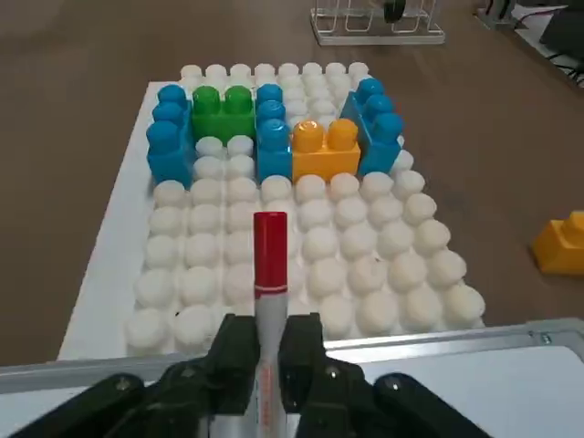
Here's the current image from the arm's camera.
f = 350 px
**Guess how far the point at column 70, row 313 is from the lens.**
Looks like 26.0 centimetres.

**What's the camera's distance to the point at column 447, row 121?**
Roughly 46.2 centimetres.

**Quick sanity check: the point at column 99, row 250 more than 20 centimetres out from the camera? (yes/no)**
Yes.

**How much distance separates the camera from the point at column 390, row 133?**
Depth: 31.1 centimetres.

